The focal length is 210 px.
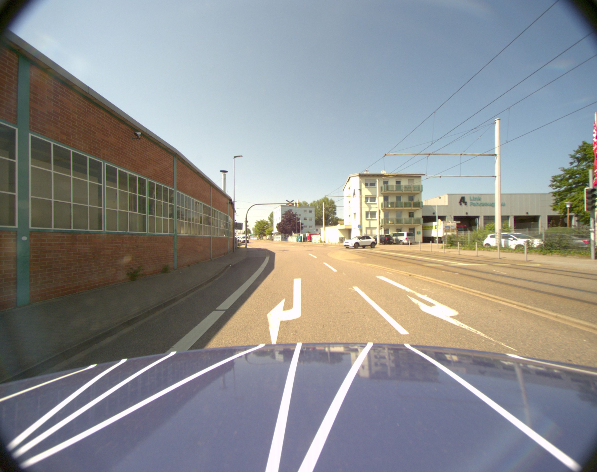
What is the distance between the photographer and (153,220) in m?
7.88

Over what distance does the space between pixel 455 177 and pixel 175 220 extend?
18.2 m

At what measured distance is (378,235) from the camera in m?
31.0

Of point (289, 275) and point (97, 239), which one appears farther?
point (289, 275)

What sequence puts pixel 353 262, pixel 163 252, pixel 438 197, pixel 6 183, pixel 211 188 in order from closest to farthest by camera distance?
pixel 6 183 → pixel 163 252 → pixel 353 262 → pixel 211 188 → pixel 438 197

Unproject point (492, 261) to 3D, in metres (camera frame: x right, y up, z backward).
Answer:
(11.34, -1.33, -12.36)

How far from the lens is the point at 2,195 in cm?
443

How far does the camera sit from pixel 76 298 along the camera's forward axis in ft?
17.0

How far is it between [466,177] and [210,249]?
18914mm

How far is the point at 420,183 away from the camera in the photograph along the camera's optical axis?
36.0 m

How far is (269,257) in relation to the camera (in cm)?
1708

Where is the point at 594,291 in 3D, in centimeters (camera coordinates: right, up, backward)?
(775, -140, -551)

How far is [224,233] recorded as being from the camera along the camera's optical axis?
19.0 metres

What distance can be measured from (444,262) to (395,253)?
6.15m

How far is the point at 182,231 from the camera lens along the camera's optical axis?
9.68 m

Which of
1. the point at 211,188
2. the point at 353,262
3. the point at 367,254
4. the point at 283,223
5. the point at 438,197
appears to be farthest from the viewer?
the point at 283,223

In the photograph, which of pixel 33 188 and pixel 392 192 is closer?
pixel 33 188

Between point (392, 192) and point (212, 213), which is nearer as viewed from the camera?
point (212, 213)

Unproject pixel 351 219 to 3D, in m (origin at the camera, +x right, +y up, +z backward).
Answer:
(10.09, 3.63, -41.06)

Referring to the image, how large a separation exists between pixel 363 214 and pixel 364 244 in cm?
1253

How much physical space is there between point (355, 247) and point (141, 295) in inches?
843

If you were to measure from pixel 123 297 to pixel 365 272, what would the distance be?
336 inches

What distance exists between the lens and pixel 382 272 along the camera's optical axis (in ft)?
31.4
